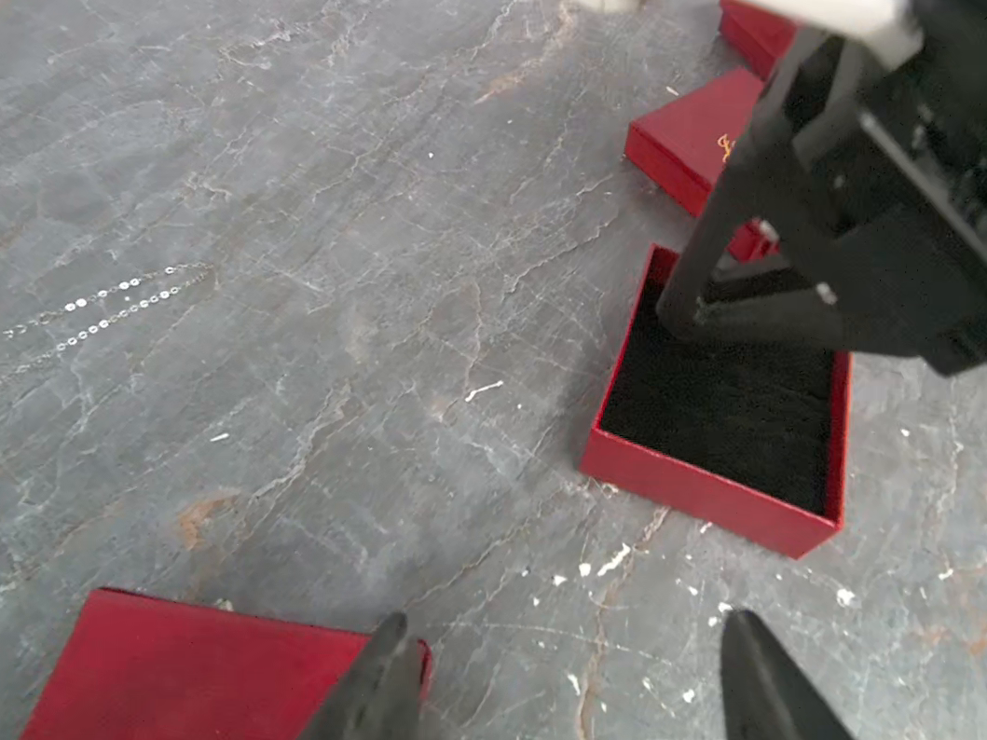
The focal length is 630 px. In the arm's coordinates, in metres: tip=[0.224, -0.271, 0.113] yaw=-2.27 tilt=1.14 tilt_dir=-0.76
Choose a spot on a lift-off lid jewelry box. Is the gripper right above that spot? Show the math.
Lift-off lid jewelry box: at (719, 490)
Spot straight below the gripper: (512, 716)
Offset right in the picture ≈ 0.062 m
Offset up in the picture ≈ 0.056 m
Picture right, in the arm's axes = (cos(yaw), sin(yaw)) = (cos(-2.27), sin(-2.27)) = (-0.644, -0.765)
Picture up, in the arm's axes = (-sin(yaw), cos(yaw)) = (0.765, -0.644)
Move = offset right × picture right + offset up × picture up = 0.062 × (-0.644, -0.765) + 0.056 × (0.765, -0.644) = (0.003, -0.083) m
Goal = tip + move = (0.224, -0.271) + (0.003, -0.083) = (0.227, -0.354) m
Distance to move = √(0.003² + (-0.083)²) = 0.083 m
Lined up (within 0.02 m)? 0.083 ≥ 0.02, so no
